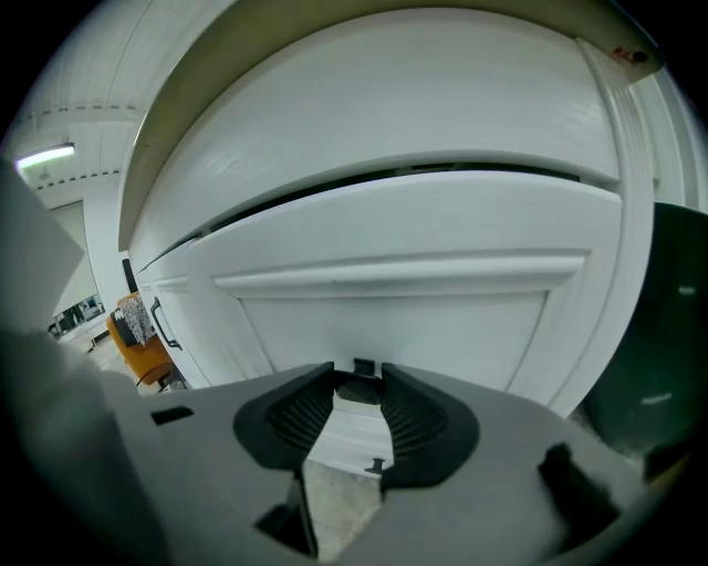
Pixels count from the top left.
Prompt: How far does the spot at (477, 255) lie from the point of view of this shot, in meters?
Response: About 0.060 meters.

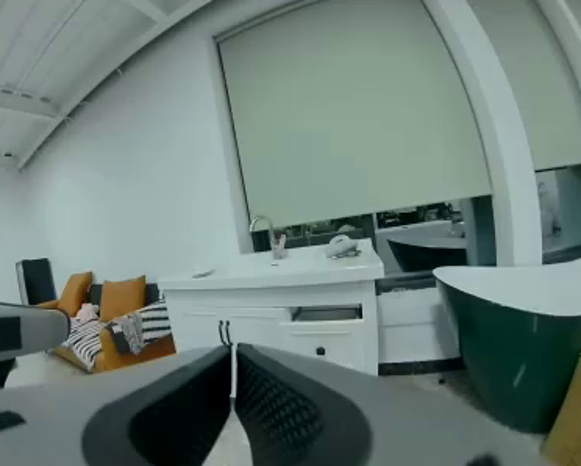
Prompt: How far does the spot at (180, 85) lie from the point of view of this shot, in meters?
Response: About 1.532 meters.

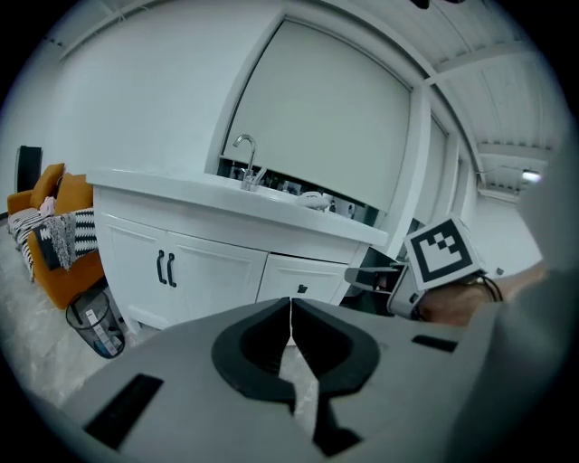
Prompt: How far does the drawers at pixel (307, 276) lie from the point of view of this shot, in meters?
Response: About 0.435 meters.

